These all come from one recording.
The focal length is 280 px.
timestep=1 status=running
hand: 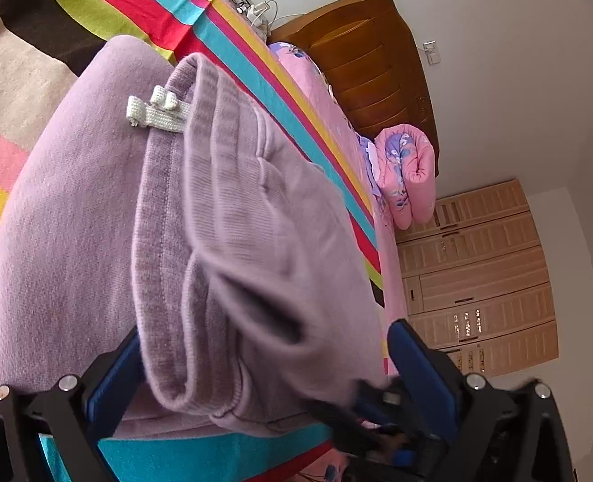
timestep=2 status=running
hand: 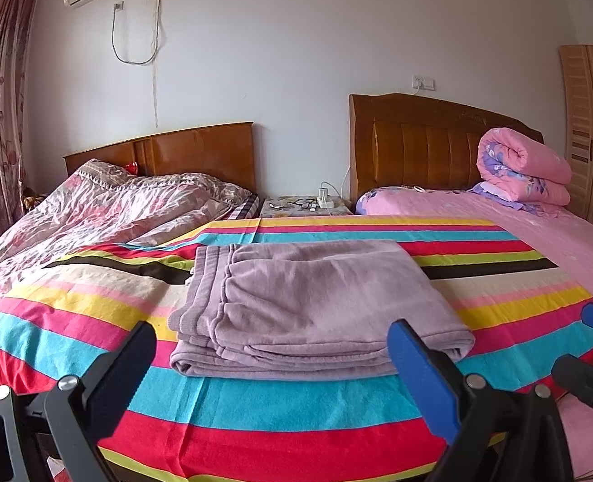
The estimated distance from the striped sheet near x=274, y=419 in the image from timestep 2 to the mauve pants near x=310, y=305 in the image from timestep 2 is 13.7 centimeters.
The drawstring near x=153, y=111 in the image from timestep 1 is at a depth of 12.2 centimeters.
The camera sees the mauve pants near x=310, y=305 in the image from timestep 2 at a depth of 31.8 centimeters.
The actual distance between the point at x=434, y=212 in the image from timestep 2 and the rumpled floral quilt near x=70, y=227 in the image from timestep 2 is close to 185.6 centimeters.
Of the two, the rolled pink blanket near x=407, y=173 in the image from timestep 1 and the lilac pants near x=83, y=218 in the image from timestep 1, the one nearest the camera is the lilac pants.
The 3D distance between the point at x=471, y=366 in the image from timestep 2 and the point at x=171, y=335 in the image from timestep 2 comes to 36.3 centimeters.
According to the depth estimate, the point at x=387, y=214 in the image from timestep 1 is 188.0 centimeters from the camera.
